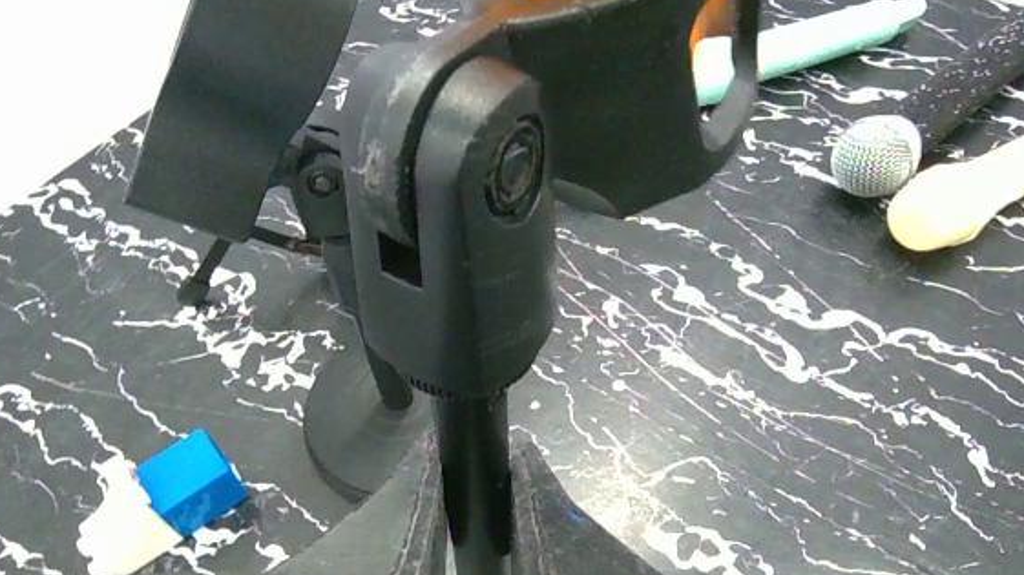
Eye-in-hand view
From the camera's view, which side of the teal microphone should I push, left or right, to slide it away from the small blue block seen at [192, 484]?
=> left
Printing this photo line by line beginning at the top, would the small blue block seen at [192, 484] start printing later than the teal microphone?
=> yes
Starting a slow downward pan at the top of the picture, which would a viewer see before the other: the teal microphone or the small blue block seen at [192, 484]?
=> the teal microphone
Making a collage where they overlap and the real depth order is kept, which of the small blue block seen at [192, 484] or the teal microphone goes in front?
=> the small blue block
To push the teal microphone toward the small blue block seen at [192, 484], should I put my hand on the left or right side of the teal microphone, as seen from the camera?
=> right
